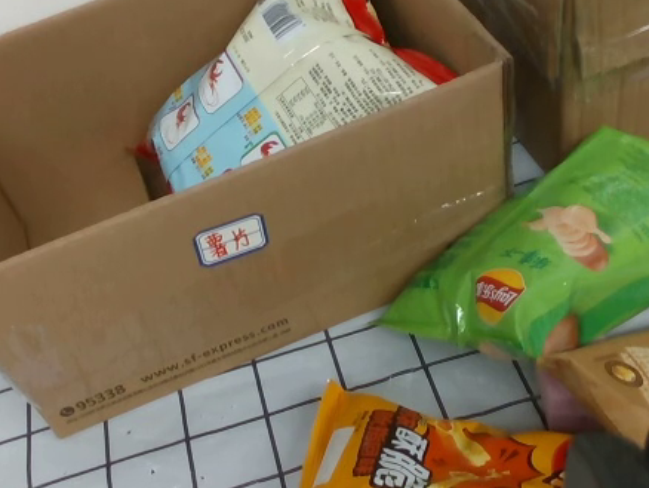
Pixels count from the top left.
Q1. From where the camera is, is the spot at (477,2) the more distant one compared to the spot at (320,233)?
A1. yes

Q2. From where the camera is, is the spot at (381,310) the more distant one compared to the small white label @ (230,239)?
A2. yes

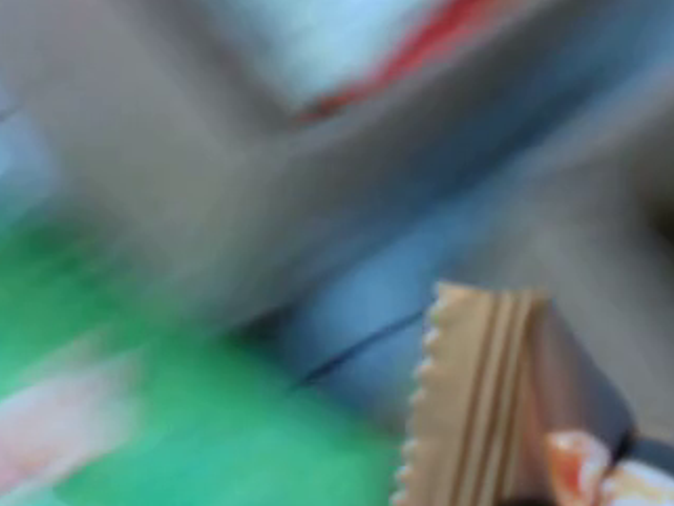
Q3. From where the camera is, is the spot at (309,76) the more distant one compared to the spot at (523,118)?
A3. no

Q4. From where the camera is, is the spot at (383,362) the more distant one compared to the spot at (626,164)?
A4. yes

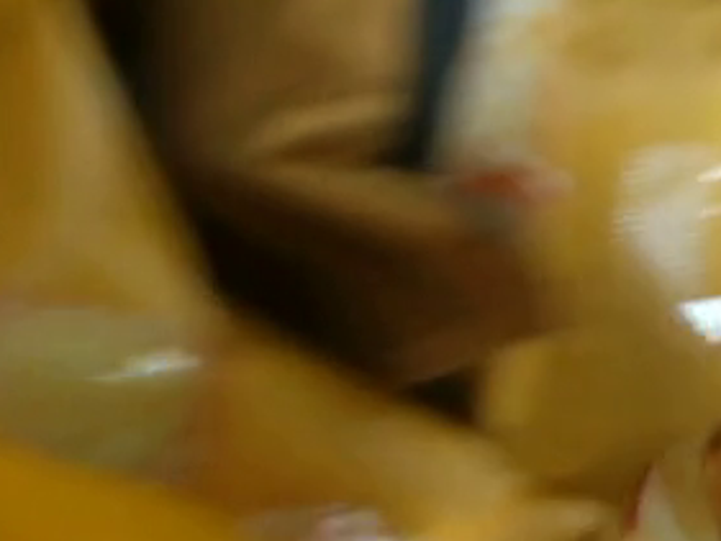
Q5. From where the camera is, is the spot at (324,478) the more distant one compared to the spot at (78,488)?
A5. yes

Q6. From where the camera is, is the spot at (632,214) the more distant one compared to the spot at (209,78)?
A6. yes

